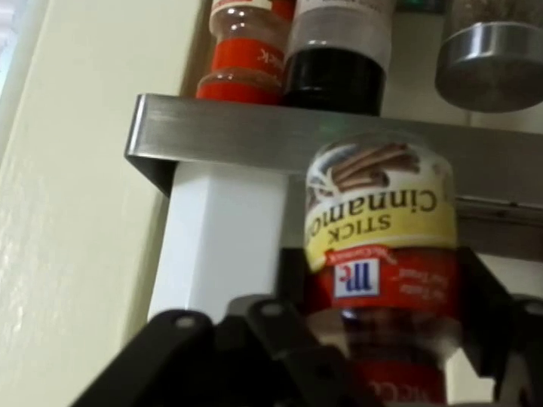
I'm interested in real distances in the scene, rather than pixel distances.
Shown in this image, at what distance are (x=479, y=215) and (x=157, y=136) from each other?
0.516 feet

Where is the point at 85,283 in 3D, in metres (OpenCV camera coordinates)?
(-0.085, 0.037, 0.250)

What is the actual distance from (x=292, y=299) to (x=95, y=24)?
21.5cm

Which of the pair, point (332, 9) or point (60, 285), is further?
point (60, 285)

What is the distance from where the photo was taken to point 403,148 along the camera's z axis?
0.15 m

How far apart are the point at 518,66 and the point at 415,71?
9.2 centimetres

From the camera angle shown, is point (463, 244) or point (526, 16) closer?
point (526, 16)

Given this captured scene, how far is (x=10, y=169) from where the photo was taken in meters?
0.27

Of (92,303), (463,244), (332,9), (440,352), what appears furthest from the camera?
(463,244)

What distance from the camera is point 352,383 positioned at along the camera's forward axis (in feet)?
0.30

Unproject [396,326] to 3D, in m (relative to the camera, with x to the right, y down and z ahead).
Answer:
(0.031, 0.031, 0.137)

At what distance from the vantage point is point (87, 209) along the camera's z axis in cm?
26.0

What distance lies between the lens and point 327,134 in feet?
0.63

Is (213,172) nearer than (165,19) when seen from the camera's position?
Yes

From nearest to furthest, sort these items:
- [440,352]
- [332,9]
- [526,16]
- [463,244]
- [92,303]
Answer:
[440,352], [526,16], [332,9], [92,303], [463,244]

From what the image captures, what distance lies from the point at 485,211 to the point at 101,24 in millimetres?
212

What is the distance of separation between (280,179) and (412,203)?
0.250 ft

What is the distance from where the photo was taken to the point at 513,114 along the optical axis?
0.28 metres

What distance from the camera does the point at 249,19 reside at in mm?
251

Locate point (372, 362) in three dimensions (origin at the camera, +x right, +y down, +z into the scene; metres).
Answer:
(0.025, 0.039, 0.136)

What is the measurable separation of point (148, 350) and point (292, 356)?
0.094ft

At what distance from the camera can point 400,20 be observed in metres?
0.30

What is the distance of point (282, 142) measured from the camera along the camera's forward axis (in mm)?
194
